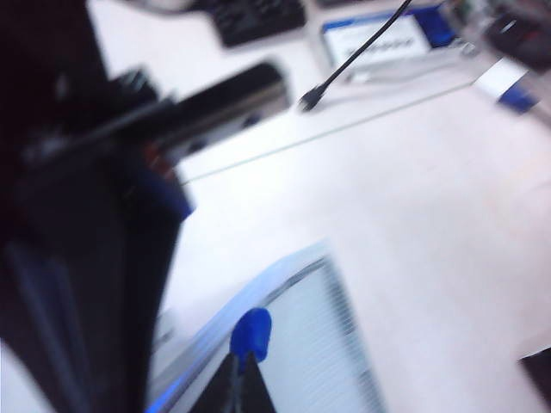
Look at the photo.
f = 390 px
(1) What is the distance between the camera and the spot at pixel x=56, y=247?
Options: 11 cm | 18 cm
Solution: 11 cm
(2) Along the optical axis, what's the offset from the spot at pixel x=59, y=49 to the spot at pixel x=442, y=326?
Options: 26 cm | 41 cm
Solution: 26 cm
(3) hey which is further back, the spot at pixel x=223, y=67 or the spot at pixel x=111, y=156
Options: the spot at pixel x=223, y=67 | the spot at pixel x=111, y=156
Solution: the spot at pixel x=223, y=67
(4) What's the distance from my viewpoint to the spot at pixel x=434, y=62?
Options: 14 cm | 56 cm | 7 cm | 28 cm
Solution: 56 cm
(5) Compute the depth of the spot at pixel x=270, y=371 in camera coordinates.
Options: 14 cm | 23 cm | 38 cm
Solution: 38 cm
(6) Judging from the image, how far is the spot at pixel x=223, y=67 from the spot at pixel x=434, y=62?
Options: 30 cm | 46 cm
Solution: 30 cm
